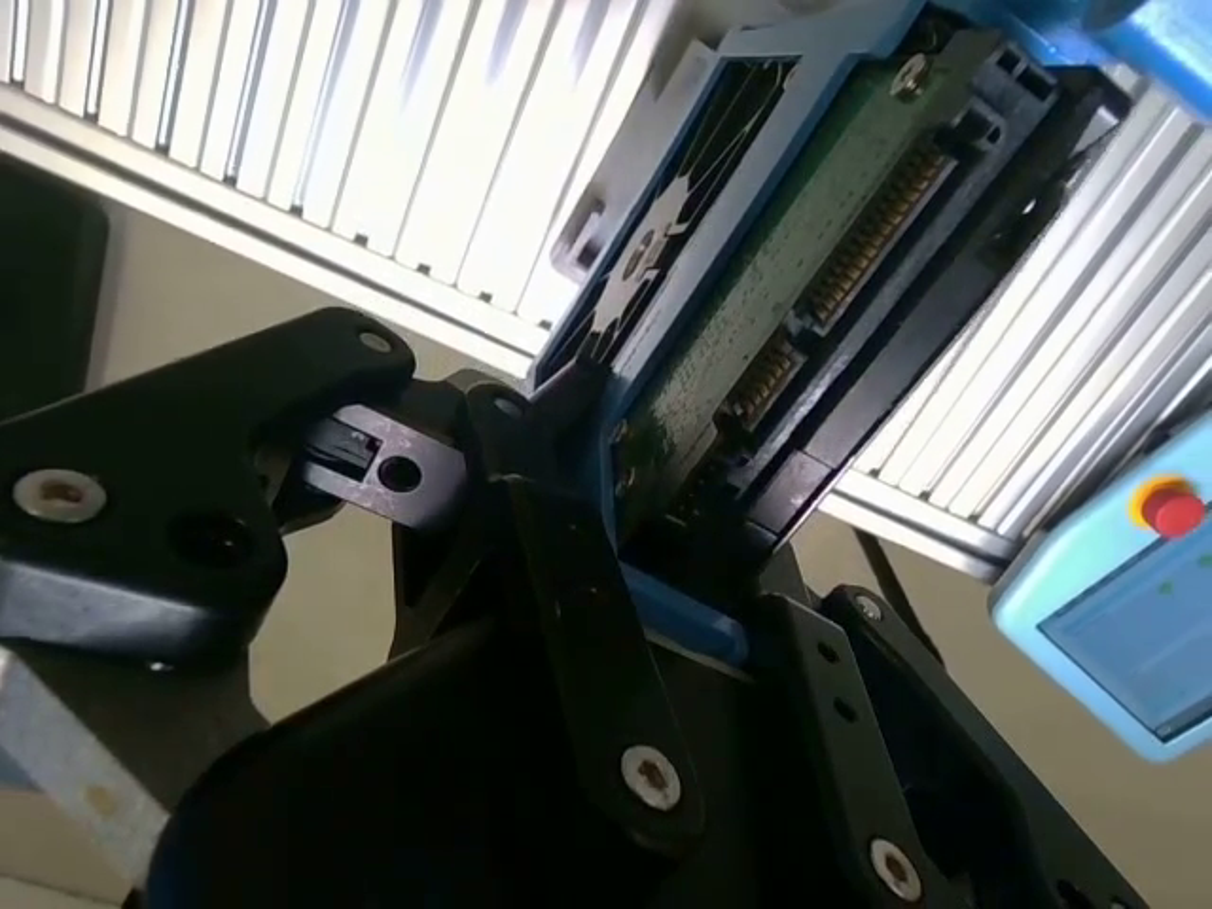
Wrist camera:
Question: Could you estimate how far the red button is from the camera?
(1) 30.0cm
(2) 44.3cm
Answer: 2

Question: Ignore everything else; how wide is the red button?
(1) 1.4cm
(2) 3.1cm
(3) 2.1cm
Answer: 2

